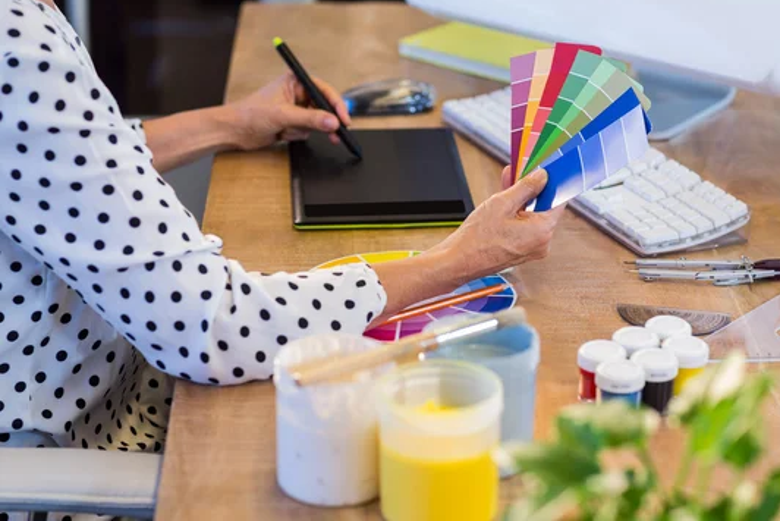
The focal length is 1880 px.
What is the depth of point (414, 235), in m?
1.986
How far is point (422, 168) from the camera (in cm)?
214.8
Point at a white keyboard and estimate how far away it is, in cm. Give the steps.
Position in the image: (628, 194)
Opposite edges: (443, 109), (736, 229)
Size in the image = √((736 - 443)² + (229 - 109)²) = 317 px
True size ≈ 34.1 cm
Distance from the camera = focal length · true size / size in the image = 1880 · 34.1 / 317 = 202.2 cm
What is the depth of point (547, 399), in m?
1.654
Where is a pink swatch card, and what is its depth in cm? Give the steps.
Position in the image: (534, 100)
Opposite edges: (515, 175), (546, 49)
Size in the image = √((546 - 515)² + (175 - 49)²) = 130 px
True size ≈ 13.1 cm
Distance from the camera = focal length · true size / size in the image = 1880 · 13.1 / 130 = 189.4 cm
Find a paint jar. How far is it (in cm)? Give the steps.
Position in the image: (326, 427)
Opposite edges: (320, 335), (332, 505)
Size in the image = √((332 - 320)² + (505 - 335)²) = 170 px
True size ≈ 13.6 cm
Distance from the camera = focal length · true size / size in the image = 1880 · 13.6 / 170 = 150.4 cm
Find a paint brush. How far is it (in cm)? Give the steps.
Position in the image: (402, 348)
Opposite edges: (291, 377), (522, 313)
Size in the image = √((522 - 291)² + (377 - 313)²) = 240 px
True size ≈ 19.6 cm
Distance from the camera = focal length · true size / size in the image = 1880 · 19.6 / 240 = 153.5 cm
